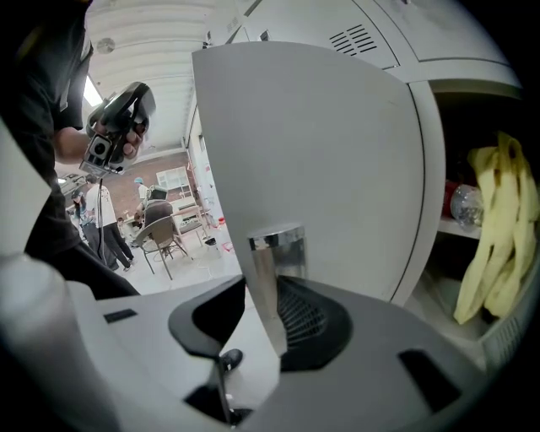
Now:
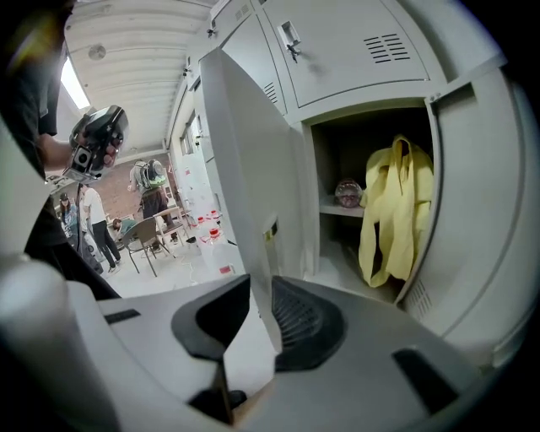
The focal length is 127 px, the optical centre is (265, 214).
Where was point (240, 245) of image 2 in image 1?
moved
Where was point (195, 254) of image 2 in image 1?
[214, 257]
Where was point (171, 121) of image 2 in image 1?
[189, 118]
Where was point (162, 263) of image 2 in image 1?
[178, 265]
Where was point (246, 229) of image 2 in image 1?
moved
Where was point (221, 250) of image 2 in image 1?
hidden
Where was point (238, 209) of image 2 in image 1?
moved
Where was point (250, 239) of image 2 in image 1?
moved
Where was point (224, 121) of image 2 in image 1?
moved
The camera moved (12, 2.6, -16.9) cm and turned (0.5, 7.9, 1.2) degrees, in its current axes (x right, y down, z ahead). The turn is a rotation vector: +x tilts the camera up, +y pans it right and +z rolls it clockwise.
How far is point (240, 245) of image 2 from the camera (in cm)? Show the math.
Match in image 1: it moved, so can't triangulate
Depth by eye: about 10.1 cm
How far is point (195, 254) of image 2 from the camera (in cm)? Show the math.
Match in image 1: (214, 257)
Lens distortion: too large to triangulate
Depth by eye: about 162.0 cm
